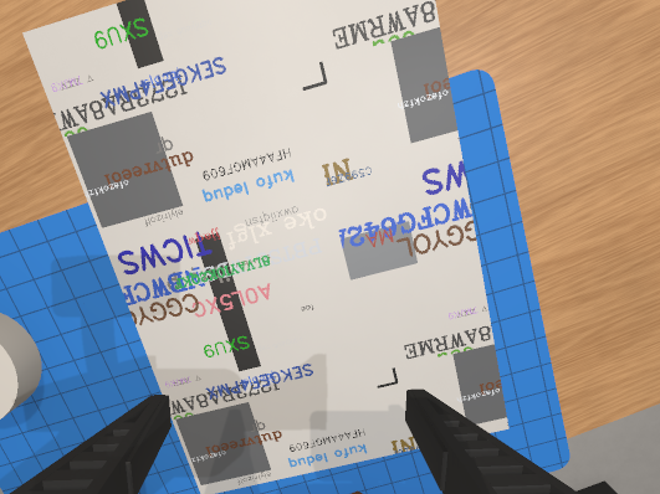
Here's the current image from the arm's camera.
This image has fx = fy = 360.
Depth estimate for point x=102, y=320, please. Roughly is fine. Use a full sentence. From the viewpoint of this photo, point x=102, y=320 is 209 mm away.
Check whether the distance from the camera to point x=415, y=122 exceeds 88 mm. yes
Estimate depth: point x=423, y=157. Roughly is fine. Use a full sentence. Measured from the camera, point x=423, y=157 is 204 mm away.
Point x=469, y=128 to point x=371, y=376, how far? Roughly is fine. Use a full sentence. Point x=469, y=128 and point x=371, y=376 sit about 156 mm from each other.
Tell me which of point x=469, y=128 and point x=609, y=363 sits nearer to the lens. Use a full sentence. Between point x=469, y=128 and point x=609, y=363, the one that comes first in depth is point x=469, y=128.
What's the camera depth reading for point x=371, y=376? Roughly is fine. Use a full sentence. The photo places point x=371, y=376 at a depth of 225 mm.
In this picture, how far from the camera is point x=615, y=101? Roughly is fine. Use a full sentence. From the lens, point x=615, y=101 is about 205 mm away.
